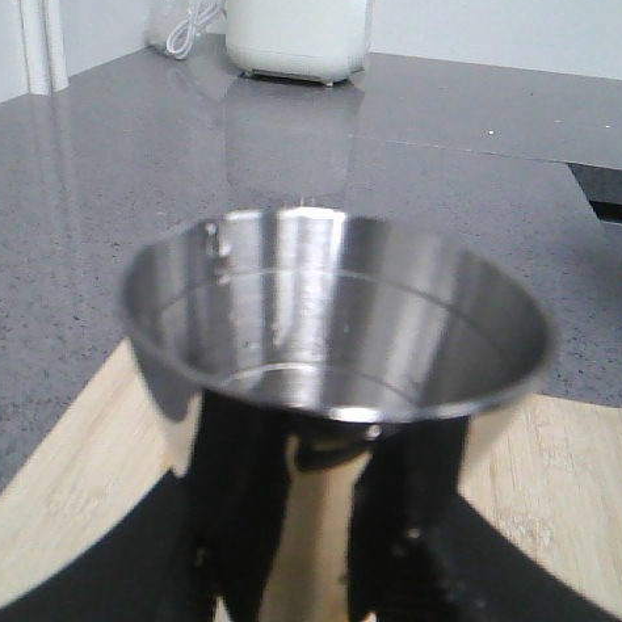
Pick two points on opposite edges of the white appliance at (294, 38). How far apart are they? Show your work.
Physical span ≈ 20.6 cm
Opposite edges: (226, 38), (369, 38)
Apparent span = 369 − 226 = 143 px
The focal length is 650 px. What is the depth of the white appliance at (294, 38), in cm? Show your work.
Depth = focal length × physical span ÷ apparent span = 650 × 20.6 ÷ 143 = 93.6 cm
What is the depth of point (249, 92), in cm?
87.3
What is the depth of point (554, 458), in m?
0.271
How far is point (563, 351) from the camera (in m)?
0.377
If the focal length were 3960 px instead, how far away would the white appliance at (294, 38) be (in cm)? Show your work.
Depth = focal length × physical span ÷ apparent span = 3960 × 20.6 ÷ 143 = 570.5 cm
